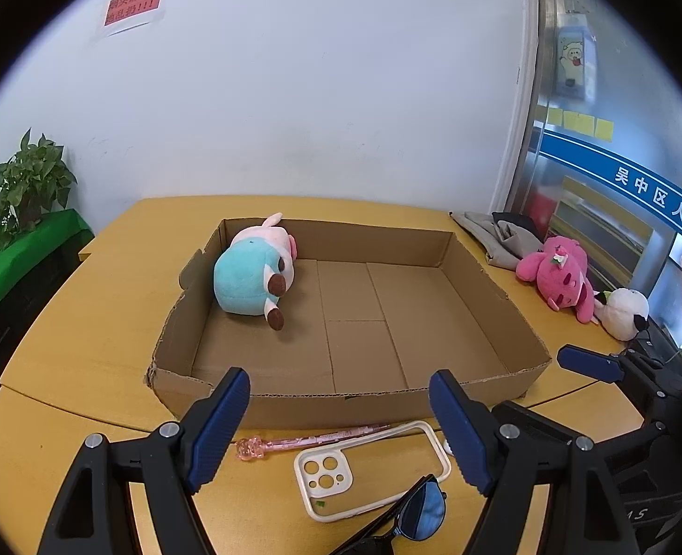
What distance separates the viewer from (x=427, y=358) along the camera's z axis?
0.35 meters

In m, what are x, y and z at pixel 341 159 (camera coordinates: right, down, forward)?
(0.003, -0.351, 0.797)

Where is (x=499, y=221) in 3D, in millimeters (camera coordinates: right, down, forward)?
(488, -174, 767)

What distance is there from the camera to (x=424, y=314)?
0.42 meters

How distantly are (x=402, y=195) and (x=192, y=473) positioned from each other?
0.92 meters

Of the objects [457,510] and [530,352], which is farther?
[530,352]

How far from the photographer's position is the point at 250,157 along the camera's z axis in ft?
2.46

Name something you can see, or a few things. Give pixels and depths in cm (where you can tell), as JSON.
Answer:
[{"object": "pink pen", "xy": [309, 439], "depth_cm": 23.1}, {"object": "pink plush", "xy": [560, 273], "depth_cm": 46.3}, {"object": "clear phone case", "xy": [364, 470]}, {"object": "white plush", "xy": [623, 308]}, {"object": "shallow cardboard box", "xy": [485, 282], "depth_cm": 40.7}]

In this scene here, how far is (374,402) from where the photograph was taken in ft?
0.72

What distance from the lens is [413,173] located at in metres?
0.85

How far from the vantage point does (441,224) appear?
784mm

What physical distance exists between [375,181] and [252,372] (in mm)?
716

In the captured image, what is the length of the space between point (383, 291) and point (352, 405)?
0.26m

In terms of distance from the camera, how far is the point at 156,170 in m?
0.71

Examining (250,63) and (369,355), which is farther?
(250,63)

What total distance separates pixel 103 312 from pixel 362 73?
0.82 m

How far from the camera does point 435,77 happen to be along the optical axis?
66.9 centimetres

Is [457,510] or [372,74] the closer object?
[457,510]
